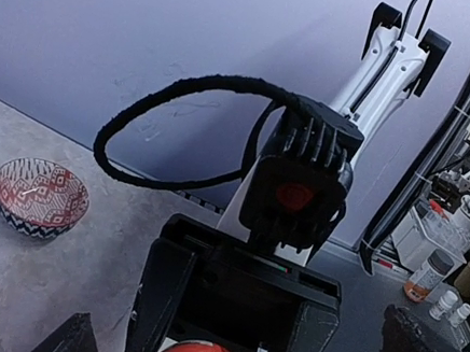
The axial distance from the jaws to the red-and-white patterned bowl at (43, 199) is 304 mm.
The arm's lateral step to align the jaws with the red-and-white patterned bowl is 243 mm to the left.
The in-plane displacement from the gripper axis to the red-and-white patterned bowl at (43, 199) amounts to 243 mm to the left and 168 mm down.
